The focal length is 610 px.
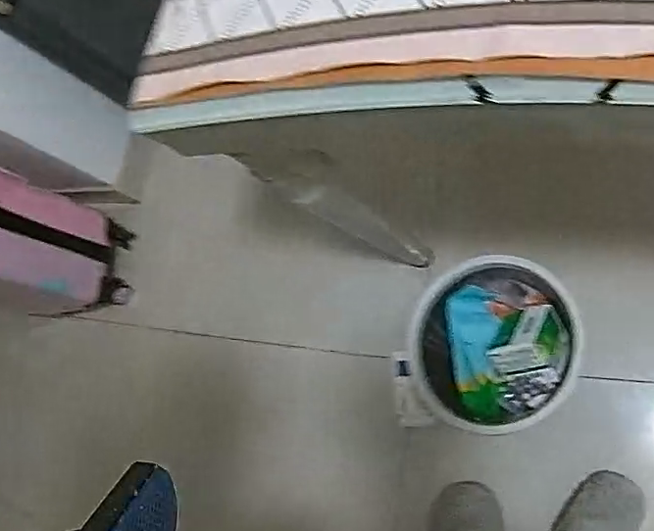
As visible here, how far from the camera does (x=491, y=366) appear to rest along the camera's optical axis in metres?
0.801

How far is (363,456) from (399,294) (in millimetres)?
318

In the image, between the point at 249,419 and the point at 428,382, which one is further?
the point at 249,419

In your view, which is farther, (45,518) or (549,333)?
(45,518)

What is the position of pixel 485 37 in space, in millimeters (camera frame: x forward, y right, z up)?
(405, 110, 166)

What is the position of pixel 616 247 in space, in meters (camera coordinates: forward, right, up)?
(1.000, 0.516, 0.037)

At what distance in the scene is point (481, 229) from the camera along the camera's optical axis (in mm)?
1124

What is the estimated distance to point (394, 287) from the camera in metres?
1.171

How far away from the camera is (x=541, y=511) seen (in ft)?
3.070

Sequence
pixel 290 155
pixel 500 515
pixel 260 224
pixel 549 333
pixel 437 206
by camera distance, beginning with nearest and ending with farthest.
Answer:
pixel 290 155 → pixel 549 333 → pixel 500 515 → pixel 437 206 → pixel 260 224

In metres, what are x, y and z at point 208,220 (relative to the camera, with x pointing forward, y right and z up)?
(1.429, -0.284, 0.107)

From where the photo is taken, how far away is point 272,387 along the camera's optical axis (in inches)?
48.40

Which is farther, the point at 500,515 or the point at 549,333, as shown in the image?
the point at 500,515

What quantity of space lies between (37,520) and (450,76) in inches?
63.46

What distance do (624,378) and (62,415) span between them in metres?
1.359

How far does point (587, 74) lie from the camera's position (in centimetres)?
36.5

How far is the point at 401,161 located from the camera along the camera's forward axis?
1.242 meters

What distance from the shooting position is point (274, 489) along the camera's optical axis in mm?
1168

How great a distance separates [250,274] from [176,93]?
820 mm

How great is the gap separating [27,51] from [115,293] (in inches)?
24.58

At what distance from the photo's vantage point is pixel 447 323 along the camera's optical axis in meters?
0.841

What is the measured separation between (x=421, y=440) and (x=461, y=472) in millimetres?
96

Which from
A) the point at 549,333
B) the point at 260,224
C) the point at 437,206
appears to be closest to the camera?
the point at 549,333
